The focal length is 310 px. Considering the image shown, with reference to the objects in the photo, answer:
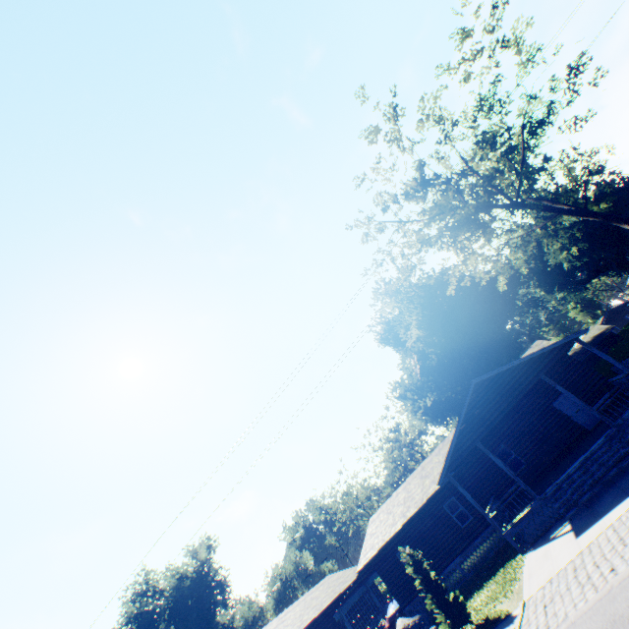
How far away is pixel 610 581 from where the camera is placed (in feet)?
27.0

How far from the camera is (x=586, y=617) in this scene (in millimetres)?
7887

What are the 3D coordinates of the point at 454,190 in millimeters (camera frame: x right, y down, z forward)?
(8113, -7202, 18219)

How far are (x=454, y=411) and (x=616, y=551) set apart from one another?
114 feet

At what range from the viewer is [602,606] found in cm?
770

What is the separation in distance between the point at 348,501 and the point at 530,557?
62.0 metres

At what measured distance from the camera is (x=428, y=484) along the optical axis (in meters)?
23.0

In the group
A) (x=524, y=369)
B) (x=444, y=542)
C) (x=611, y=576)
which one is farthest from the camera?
(x=444, y=542)

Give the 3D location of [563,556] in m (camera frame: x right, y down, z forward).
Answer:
(9.21, 8.95, 11.62)

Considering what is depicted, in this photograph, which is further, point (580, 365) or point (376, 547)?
point (376, 547)

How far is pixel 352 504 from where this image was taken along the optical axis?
70.3 m

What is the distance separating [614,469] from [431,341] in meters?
24.2

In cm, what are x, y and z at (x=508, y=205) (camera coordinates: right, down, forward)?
(1160, -649, 1880)

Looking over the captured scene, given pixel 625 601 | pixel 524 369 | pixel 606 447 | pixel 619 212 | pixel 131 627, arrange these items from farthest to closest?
1. pixel 131 627
2. pixel 619 212
3. pixel 524 369
4. pixel 606 447
5. pixel 625 601

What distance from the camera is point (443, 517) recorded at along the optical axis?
850 inches

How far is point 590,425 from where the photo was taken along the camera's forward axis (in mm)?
18938

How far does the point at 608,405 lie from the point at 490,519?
10.1 meters

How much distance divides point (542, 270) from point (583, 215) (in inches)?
1827

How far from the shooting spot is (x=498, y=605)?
12.9 metres

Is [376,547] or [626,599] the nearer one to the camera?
[626,599]

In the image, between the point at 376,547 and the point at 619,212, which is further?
the point at 619,212

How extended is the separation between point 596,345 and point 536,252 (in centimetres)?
1854

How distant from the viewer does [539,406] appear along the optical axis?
20.4 meters
